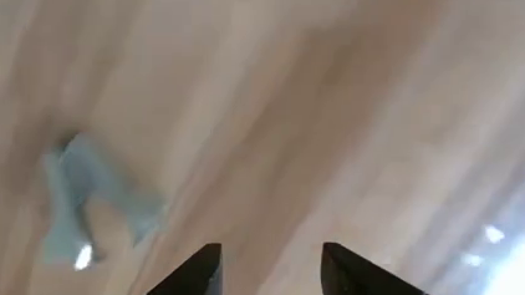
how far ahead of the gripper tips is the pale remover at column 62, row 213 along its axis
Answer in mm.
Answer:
86 mm
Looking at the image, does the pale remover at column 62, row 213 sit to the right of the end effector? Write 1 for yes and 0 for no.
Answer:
0
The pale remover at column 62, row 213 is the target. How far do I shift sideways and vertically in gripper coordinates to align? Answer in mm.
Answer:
96 mm left and 24 mm down
